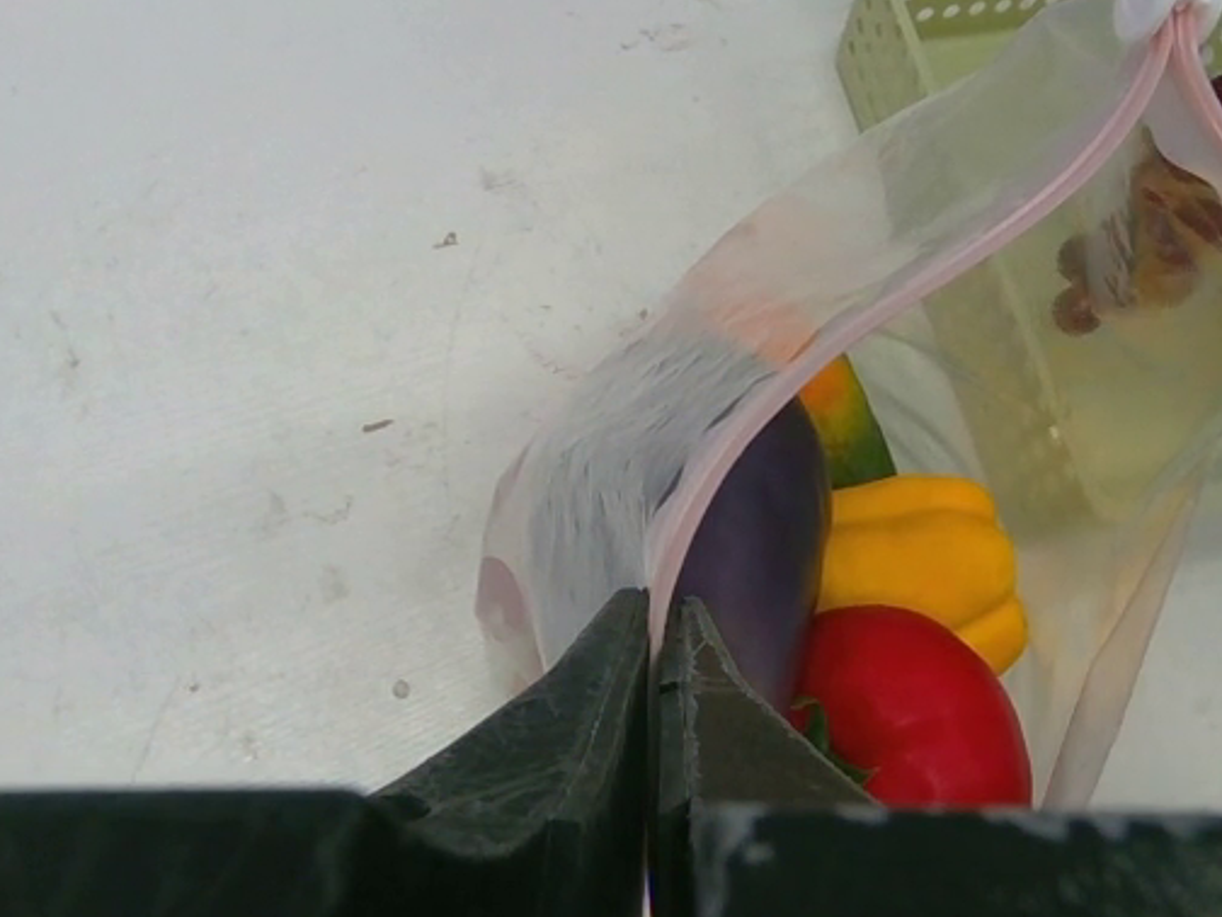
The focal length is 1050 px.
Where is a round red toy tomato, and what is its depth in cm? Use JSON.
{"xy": [920, 719], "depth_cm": 24.4}
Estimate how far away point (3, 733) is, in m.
0.379
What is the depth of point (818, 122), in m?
0.519
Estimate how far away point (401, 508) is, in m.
0.427
